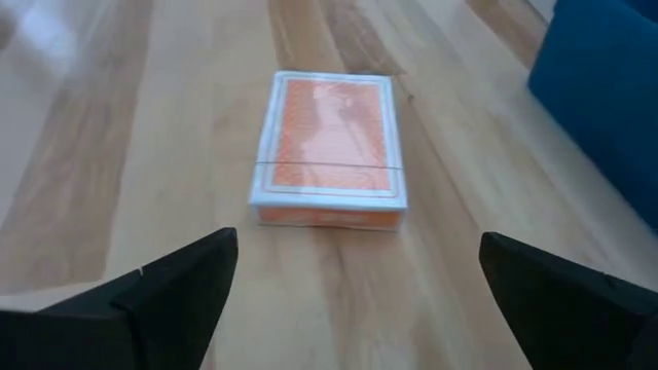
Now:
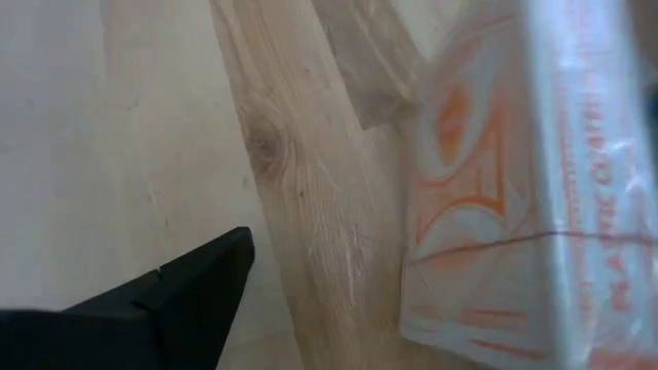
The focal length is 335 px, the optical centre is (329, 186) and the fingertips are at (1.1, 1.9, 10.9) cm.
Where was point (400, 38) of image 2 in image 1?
[377, 45]
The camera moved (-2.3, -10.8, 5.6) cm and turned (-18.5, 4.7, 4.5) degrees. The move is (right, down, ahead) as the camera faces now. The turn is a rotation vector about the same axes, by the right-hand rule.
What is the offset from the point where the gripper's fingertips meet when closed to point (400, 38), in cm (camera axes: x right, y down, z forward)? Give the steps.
Match in image 1: (377, 45)
Lens distortion: small
Without the rotation = (377, 45) rotated by (18.5, -4.7, -4.5) degrees = (338, -110)
Parallax in y = -110 - 38 = -148 px
Pixels from centre = -110 - 186 = -296 px
Depth = (focal length * move down - pixels from centre * move ahead) / parallax = (335 * (-10.8) - (-296) * 5.6) / (-148) = (-3618 - (-1657.6)) / (-148) = -1960.4 / (-148) = 13.2 cm
Right of the camera = (x - centre x) * depth / focal length = (400 - 329) * 13.2 / 335 = 2.8 cm
Down from the camera = (y - centre y) * depth / focal length = (38 - 186) * 13.2 / 335 = -5.8 cm
Offset = (right, down, depth) - fingertips = (2.8, -5.8, 13.2) - (1.1, 1.9, 10.9) = (1.7, -7.7, 2.3) cm
Between the fingers? no
